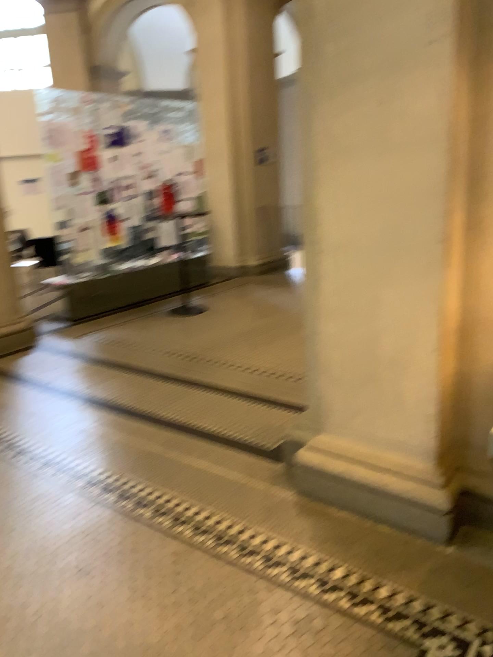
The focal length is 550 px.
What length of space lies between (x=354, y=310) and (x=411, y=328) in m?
0.25

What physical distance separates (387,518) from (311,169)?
1.50 m

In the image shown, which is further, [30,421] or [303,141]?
[30,421]

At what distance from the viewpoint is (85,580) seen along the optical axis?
2.14m

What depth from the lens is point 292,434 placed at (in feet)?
10.1

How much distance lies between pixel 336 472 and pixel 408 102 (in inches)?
60.2

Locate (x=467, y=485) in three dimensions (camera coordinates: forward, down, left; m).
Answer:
(2.31, 0.67, -0.93)

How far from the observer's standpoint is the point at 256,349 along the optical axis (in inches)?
191

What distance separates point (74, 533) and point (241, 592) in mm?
844

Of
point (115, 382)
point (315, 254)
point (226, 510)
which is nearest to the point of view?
point (315, 254)

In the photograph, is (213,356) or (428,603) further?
(213,356)

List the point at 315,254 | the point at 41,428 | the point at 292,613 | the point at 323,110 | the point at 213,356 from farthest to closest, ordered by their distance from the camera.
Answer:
1. the point at 213,356
2. the point at 41,428
3. the point at 315,254
4. the point at 323,110
5. the point at 292,613

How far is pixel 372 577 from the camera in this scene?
81.6 inches

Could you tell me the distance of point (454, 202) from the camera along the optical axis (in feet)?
6.78

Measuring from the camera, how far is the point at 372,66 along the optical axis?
1.99 metres

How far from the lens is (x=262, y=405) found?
3641 millimetres

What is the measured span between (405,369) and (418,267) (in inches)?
16.6

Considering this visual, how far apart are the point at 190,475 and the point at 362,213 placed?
159 centimetres

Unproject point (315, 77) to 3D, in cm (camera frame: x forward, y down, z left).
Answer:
(213, -97, -27)

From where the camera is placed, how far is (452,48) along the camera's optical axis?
1.86 m

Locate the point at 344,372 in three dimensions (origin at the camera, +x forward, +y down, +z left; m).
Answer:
(2.38, 0.20, -0.42)

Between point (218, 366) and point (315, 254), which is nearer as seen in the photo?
point (315, 254)

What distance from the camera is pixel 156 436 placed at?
10.9 feet
